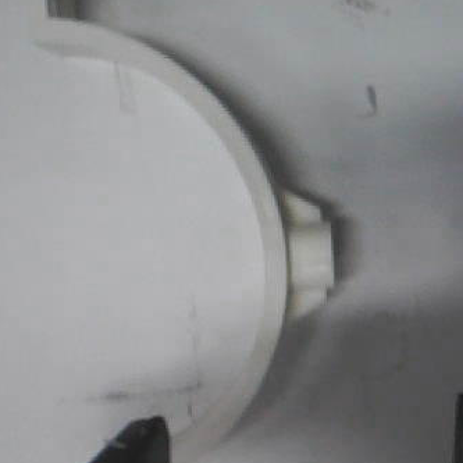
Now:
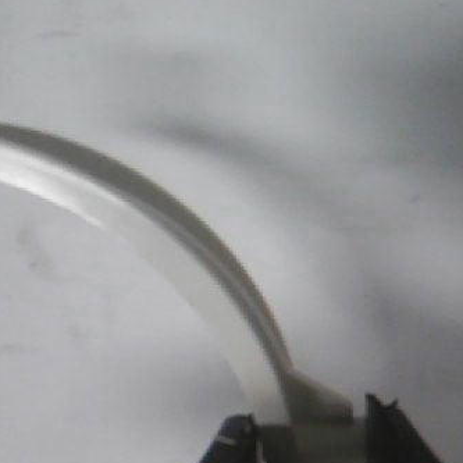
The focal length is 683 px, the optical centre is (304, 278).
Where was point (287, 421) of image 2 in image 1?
moved
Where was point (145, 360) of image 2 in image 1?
out of view
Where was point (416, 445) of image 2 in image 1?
on the gripper
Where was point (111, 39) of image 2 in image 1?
out of view
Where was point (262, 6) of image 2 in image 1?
out of view
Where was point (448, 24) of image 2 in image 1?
out of view
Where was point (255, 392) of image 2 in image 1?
moved
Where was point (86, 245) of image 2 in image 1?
out of view
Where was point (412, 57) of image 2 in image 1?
out of view
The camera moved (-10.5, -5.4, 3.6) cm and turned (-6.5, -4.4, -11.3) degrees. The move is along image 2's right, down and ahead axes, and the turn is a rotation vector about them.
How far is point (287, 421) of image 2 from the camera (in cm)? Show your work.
Match in image 1: it moved, so can't triangulate
Depth by eye ≈ 11.0 cm
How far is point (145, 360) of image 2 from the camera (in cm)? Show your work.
Match in image 1: out of view, so can't triangulate
Depth by eye ≈ 17.9 cm
